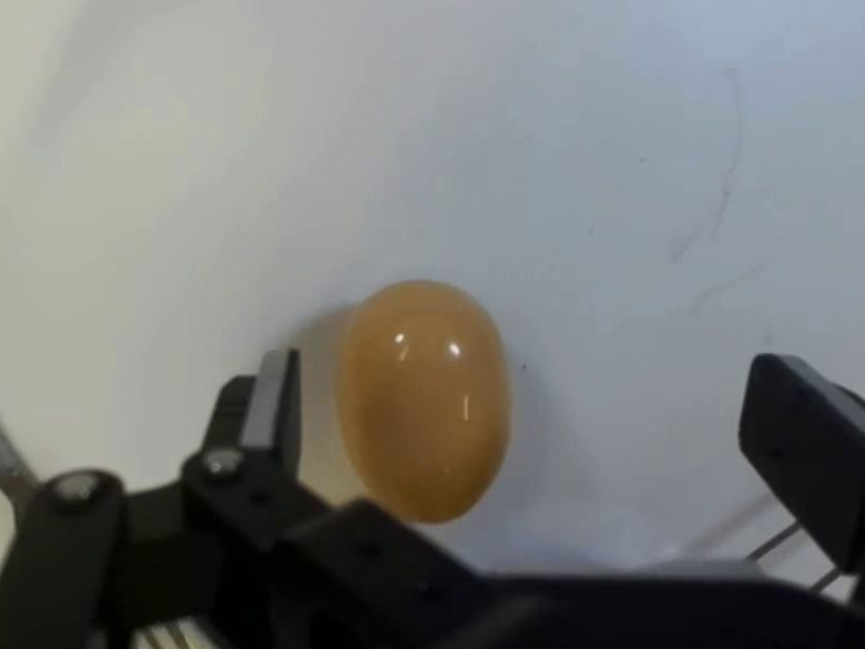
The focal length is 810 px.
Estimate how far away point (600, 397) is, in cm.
23.6
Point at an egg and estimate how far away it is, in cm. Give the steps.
Pixel: (421, 401)
Endpoints: (411, 280), (435, 523)
Span in the image = √((435 - 411)² + (523 - 280)²) = 244 px
Real span ≈ 5.8 cm
Depth = focal length · real span / span in the image = 810 · 5.8 / 244 = 19.3 cm
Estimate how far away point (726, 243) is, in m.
0.233
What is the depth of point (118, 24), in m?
0.213
